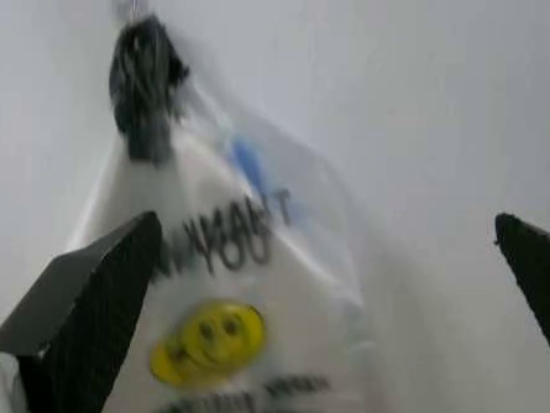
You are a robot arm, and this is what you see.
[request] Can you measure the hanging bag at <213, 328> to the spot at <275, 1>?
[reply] It's about 26.1 cm.
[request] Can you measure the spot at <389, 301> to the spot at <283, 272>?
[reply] It's about 12.8 cm.
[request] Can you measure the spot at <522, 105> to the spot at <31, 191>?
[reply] It's about 52.8 cm.
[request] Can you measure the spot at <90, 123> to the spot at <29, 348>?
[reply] It's about 40.5 cm.
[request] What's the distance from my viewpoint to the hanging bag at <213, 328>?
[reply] It's about 42.5 cm away.
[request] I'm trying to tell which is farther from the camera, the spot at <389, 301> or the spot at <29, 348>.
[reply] the spot at <389, 301>
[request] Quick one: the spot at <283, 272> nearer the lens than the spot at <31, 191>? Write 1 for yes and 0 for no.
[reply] 1
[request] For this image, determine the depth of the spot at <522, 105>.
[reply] I'd estimate 40.2 cm.
